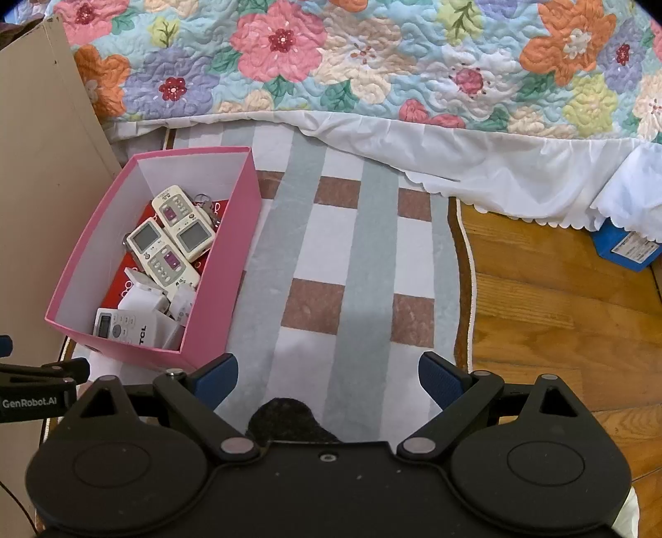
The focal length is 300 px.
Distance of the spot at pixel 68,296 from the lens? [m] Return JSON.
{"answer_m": 0.29}
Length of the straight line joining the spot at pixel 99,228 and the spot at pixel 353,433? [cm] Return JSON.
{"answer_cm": 43}
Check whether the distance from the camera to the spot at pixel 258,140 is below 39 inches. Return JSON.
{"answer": true}
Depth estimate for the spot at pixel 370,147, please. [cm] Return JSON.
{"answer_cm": 46}
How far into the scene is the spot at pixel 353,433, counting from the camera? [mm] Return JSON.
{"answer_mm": 325}
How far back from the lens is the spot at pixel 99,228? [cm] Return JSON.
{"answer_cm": 35}
